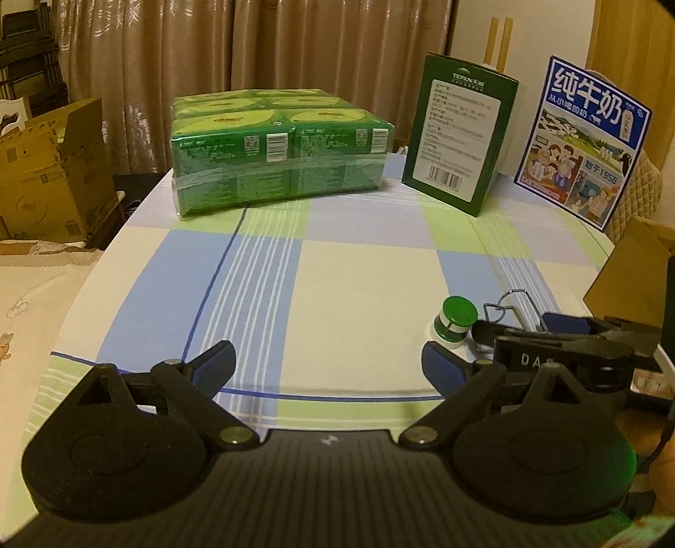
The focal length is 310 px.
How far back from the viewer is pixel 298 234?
0.326m

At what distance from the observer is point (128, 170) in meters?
1.300

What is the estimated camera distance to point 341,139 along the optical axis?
341mm

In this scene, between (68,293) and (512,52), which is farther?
(512,52)

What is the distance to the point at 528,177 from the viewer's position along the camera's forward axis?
0.511 meters

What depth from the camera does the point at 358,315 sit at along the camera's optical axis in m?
0.254

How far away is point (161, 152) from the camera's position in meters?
1.285

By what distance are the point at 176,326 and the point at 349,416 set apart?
146 millimetres

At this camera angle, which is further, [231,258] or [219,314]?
[231,258]

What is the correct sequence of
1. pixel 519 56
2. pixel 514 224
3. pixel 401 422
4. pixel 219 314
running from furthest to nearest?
pixel 519 56 → pixel 514 224 → pixel 219 314 → pixel 401 422

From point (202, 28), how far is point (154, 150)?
0.625 m

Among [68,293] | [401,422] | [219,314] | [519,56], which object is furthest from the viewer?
[519,56]

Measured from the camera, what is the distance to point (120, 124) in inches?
44.79

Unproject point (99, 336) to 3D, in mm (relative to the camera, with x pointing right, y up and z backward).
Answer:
(-186, -55, -200)

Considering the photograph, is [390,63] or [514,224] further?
[390,63]

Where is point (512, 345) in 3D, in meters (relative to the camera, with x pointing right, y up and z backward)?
(0.110, -0.046, -0.163)

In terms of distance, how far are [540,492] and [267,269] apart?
0.267 metres

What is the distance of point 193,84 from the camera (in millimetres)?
1098

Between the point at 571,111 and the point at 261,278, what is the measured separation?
58.5 cm

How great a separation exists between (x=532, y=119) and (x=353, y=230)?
18.99 inches

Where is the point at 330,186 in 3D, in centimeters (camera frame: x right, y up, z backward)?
(0.1, 10.0, -37.9)

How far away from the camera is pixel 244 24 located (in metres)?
0.885

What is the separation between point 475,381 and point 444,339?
161 millimetres
